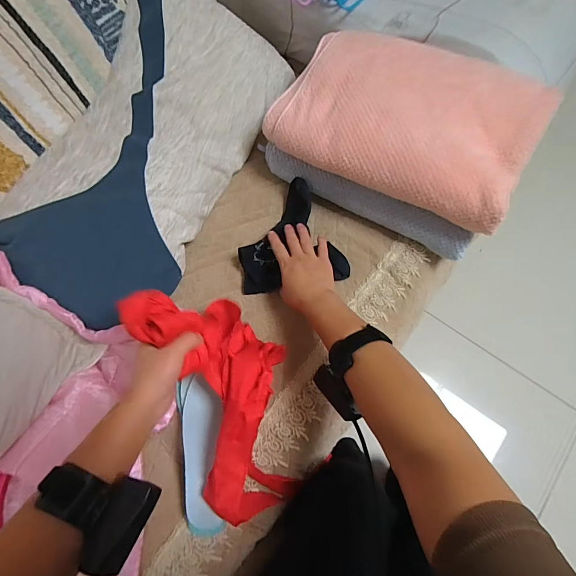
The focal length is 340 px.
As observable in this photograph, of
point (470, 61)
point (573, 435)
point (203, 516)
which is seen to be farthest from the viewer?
point (573, 435)

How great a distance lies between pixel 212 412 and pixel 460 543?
0.320 metres

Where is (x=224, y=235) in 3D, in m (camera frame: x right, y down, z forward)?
(-0.105, -0.087, 0.575)

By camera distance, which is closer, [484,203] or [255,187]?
[484,203]

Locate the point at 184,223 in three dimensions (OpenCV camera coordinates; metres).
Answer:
(-0.162, -0.102, 0.546)

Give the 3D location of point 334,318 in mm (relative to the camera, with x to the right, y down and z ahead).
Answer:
(55, 36, 401)

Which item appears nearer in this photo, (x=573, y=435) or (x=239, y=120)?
(x=239, y=120)

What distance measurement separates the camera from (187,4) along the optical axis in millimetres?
577

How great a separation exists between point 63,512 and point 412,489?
281 mm

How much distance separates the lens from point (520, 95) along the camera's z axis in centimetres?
44.8

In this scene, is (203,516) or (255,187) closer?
(203,516)

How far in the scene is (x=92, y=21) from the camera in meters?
0.558

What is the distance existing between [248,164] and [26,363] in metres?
0.454

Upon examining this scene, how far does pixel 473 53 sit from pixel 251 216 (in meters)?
0.409

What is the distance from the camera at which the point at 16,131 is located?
542mm

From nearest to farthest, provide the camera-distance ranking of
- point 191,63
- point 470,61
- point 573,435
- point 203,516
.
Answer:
1. point 203,516
2. point 470,61
3. point 191,63
4. point 573,435

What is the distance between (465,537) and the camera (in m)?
0.210

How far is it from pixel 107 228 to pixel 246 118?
30.0 centimetres

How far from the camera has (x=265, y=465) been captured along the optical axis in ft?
1.469

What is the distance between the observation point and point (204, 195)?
1.833 ft

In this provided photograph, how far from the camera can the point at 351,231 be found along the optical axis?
56.0cm

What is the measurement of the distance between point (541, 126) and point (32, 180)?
0.723 m

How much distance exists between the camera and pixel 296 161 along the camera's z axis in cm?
55.2
